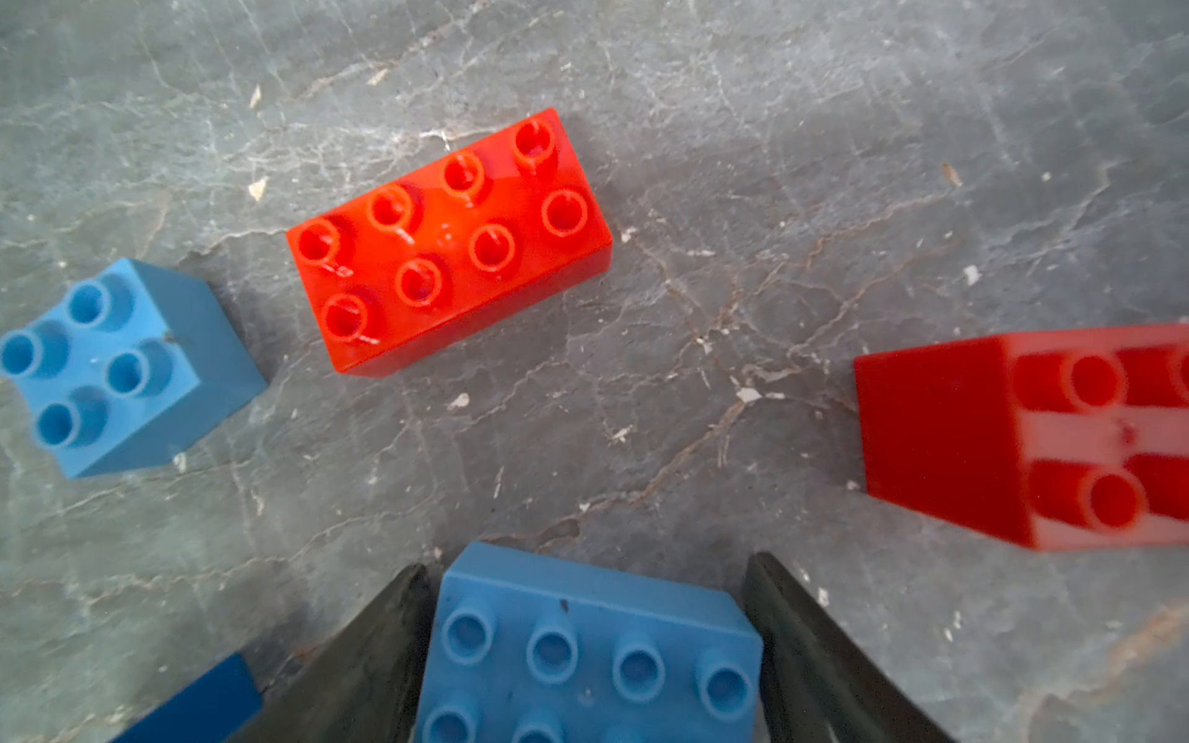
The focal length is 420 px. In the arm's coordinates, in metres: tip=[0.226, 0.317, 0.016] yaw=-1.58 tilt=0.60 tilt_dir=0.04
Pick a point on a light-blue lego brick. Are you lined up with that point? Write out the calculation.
Light-blue lego brick: at (576, 654)
Going straight down, the gripper lands at: (588, 597)
Error right in the image ≈ -0.001 m
Error up in the image ≈ -0.002 m
Image right, in the arm's axes = (cos(yaw), sin(yaw)) = (cos(-1.58), sin(-1.58)) = (-0.009, -1.000)
Image up, in the arm's axes = (-sin(yaw), cos(yaw)) = (1.000, -0.009)
Move = error right × image right + error up × image up = -0.001 × (-0.009, -1.000) + (-0.002) × (1.000, -0.009) = (-0.002, 0.001) m
New position = tip + move = (0.226, 0.317) + (-0.002, 0.001) = (0.224, 0.318) m
Length of the move = √((-0.002)² + 0.001²) = 0.002 m
Lined up (within 0.02 m)? 0.002 < 0.02, so yes
